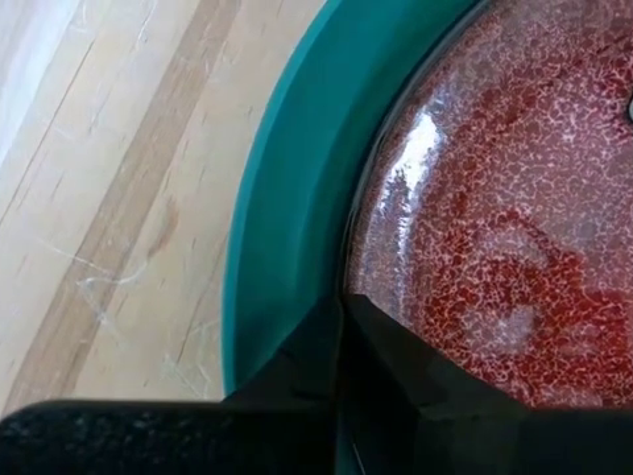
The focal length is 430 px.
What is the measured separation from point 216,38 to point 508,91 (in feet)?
0.28

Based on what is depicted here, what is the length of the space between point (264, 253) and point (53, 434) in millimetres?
69

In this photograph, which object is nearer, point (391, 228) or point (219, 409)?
point (219, 409)

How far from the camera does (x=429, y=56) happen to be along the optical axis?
11.3cm

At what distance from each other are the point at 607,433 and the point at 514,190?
0.302 ft

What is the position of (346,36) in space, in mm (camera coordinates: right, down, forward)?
(7, -47, 101)

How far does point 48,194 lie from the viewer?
0.387ft

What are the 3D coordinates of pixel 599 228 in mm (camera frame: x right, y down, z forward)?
(76, -2, 120)

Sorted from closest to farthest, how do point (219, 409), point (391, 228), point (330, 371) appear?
point (219, 409) → point (330, 371) → point (391, 228)

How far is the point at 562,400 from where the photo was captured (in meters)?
0.12

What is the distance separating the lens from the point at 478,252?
0.12 meters

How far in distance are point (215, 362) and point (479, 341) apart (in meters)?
0.07

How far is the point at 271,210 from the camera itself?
0.330ft

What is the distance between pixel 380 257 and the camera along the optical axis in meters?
0.11

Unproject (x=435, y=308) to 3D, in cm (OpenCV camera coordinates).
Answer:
(3.2, 1.9, 11.6)

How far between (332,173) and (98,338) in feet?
0.27

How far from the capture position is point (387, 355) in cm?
7.2

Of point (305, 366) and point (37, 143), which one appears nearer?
point (305, 366)

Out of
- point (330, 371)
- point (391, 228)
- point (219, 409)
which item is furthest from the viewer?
point (391, 228)

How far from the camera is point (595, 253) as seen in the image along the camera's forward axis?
0.12 m

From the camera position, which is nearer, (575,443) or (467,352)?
(575,443)

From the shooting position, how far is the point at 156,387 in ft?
0.39

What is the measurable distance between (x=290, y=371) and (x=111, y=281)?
3.04 inches
